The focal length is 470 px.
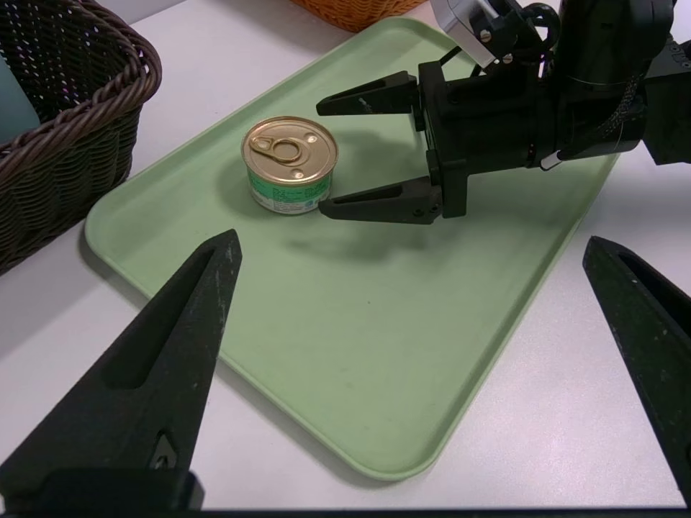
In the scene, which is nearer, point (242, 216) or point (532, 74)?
point (532, 74)

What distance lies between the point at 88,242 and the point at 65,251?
0.087 ft

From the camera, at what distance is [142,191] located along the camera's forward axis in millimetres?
339

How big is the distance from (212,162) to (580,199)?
29.8cm

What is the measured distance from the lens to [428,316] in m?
0.30

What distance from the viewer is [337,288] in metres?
0.31

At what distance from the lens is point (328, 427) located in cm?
26.2

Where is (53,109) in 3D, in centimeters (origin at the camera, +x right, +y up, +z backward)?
(-21.5, 11.1, -35.7)

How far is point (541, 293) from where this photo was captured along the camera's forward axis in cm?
32.2

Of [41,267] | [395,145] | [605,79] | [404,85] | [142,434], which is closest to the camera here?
[142,434]

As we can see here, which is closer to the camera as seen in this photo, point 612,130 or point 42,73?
point 612,130

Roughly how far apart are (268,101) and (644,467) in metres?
0.38

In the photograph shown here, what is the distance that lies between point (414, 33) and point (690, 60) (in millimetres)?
284

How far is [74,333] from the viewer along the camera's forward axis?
0.931 ft

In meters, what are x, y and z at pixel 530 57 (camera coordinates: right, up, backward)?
(0.105, 0.114, -0.255)

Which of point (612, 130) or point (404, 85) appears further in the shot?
point (404, 85)

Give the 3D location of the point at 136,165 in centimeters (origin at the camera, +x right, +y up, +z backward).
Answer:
(-15.6, 7.0, -35.8)

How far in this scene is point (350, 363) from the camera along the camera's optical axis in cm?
28.3

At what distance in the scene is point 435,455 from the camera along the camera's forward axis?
248mm

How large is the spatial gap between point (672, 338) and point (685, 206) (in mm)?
387

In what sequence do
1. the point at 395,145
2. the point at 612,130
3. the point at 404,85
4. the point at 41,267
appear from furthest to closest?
1. the point at 395,145
2. the point at 404,85
3. the point at 41,267
4. the point at 612,130

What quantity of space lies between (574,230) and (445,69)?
0.692 feet

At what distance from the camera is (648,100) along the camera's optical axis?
264 mm
